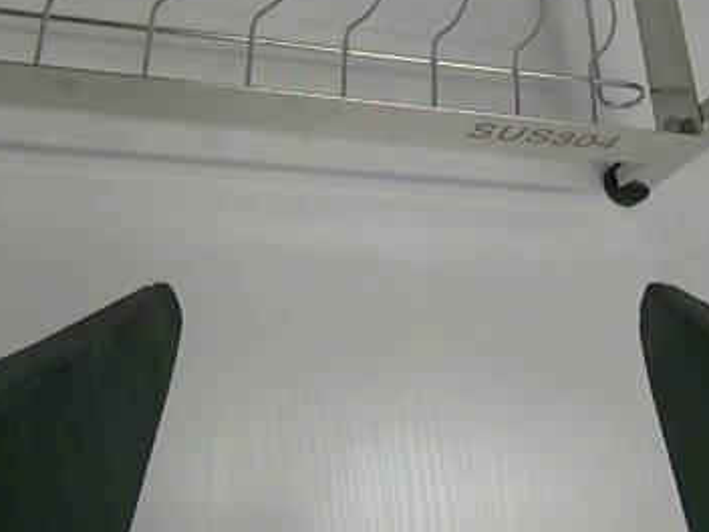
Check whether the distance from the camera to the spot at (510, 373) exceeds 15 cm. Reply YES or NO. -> YES.
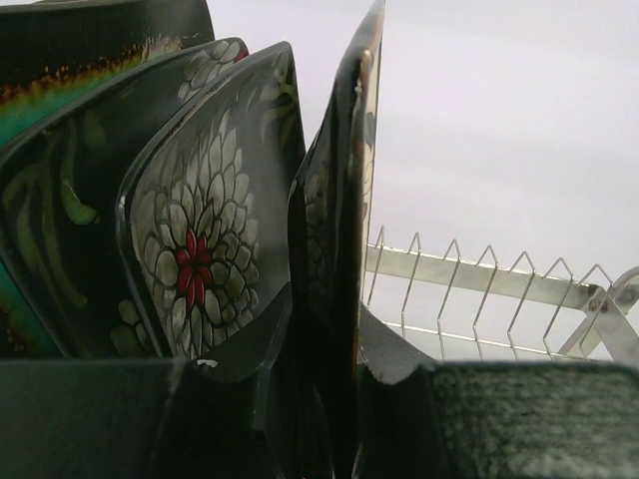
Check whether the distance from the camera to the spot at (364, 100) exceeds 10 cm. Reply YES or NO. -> NO.
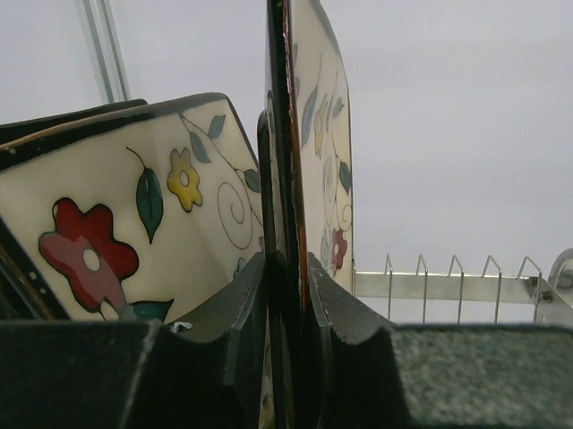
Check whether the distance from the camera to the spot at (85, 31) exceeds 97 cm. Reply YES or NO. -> NO.
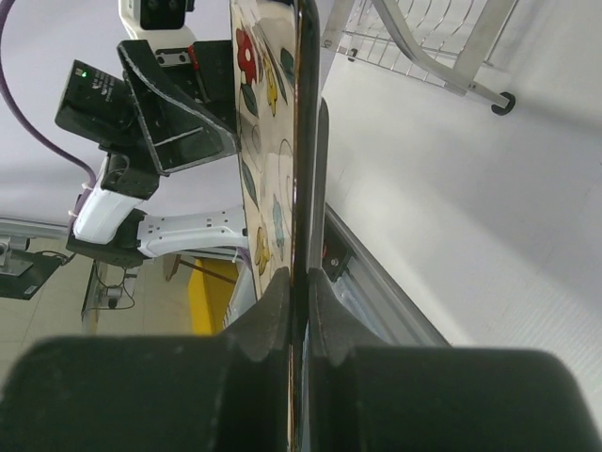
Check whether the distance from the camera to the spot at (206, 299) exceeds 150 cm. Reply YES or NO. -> YES.
